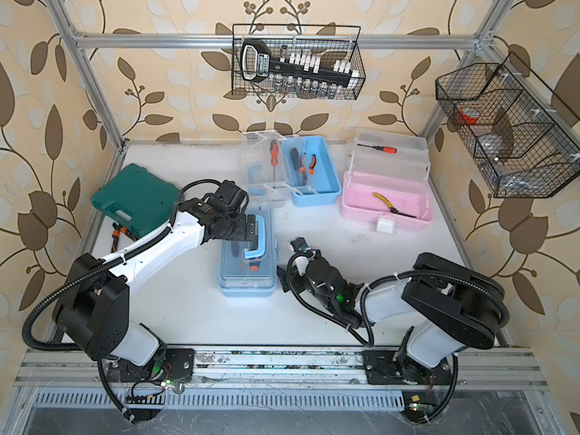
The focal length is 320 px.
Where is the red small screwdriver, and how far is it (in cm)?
(391, 150), 104.2 cm
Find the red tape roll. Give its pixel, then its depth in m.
(470, 115), 0.820 m
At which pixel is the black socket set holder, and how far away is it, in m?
(257, 65), 0.880 m
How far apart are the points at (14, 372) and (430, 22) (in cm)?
141.0
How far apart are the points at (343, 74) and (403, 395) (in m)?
0.780
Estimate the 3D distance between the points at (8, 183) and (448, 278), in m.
0.883
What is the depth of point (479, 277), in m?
0.483
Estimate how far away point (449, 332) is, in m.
0.476
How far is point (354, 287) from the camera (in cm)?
71.9
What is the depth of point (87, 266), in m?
0.448
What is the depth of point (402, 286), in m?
0.524
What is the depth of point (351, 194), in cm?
107.7
